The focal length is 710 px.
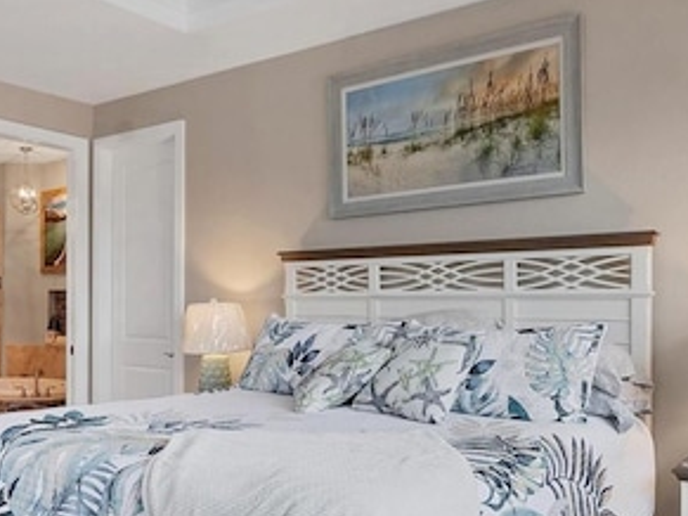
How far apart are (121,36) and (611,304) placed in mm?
2895

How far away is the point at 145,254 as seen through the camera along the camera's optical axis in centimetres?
490

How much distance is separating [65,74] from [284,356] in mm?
2532

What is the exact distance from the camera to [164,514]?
4.83 ft

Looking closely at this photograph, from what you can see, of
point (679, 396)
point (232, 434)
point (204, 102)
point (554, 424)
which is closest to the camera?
point (232, 434)

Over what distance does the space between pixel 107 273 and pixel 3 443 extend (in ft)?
10.6

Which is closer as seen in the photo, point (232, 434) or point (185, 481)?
point (185, 481)

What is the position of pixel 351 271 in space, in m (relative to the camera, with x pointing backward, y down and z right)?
(-3.77, 0.08, 0.03)

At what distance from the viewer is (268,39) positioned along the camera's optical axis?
403 centimetres

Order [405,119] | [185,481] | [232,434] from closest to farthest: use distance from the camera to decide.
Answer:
[185,481]
[232,434]
[405,119]

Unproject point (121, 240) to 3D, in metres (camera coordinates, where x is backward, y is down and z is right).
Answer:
(-5.05, -0.11, -1.59)

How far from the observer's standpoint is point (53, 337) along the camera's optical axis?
6649mm

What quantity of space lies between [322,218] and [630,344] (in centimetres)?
177

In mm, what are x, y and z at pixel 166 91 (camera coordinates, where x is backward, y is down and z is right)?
(-4782, -1090, -1181)

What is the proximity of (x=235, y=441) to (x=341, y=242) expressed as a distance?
2276 mm

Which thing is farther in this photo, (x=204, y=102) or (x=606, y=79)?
(x=204, y=102)

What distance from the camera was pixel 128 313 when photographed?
4973 mm

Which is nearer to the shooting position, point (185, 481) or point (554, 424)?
point (185, 481)

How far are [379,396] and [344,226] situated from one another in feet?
4.72

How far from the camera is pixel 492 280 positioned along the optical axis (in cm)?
331

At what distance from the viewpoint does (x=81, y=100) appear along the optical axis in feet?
16.6

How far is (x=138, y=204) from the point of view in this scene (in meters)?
4.97

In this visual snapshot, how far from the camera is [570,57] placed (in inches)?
126
